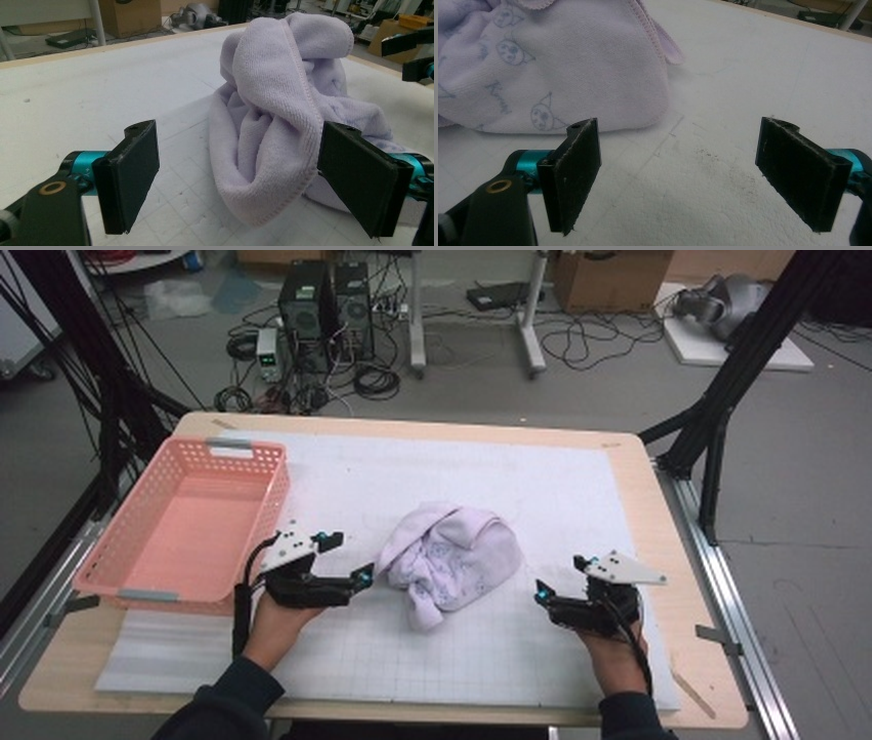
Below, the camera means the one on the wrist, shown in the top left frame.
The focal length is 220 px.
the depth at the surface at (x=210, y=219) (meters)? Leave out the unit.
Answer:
0.156
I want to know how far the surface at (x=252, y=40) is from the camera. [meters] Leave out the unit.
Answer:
0.158
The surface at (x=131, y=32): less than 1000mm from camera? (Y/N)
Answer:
N
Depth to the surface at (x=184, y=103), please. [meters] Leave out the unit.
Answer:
0.266
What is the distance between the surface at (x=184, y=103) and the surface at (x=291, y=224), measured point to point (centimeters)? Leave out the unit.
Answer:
17.1
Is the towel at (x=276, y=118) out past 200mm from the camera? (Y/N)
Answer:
N
